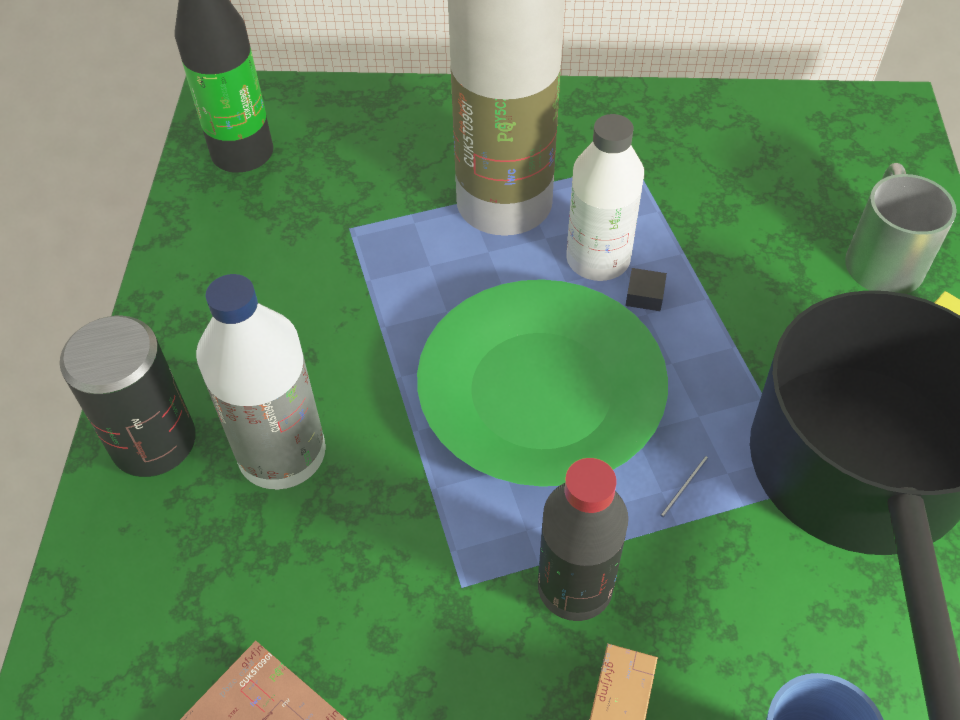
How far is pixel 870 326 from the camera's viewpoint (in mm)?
802

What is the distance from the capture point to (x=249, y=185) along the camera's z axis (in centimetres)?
97.9

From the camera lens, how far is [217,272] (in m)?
0.918

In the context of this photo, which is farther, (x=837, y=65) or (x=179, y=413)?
(x=837, y=65)

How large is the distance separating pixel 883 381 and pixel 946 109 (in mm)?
1566

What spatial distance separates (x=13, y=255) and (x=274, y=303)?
1.283 meters

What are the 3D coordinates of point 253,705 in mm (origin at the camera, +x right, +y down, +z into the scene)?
(-147, 224, 683)

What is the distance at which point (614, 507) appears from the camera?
0.637 m

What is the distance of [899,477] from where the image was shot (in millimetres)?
786

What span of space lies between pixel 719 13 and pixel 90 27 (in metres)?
1.674

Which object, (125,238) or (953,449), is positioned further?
(125,238)

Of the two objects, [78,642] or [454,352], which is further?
[454,352]

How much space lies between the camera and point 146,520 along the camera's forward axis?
2.555 feet

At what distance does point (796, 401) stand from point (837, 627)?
0.601 ft

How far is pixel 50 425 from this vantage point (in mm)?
1744

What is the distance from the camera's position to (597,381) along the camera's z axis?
0.840m

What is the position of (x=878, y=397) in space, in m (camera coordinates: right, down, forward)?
(0.314, 0.030, 0.828)
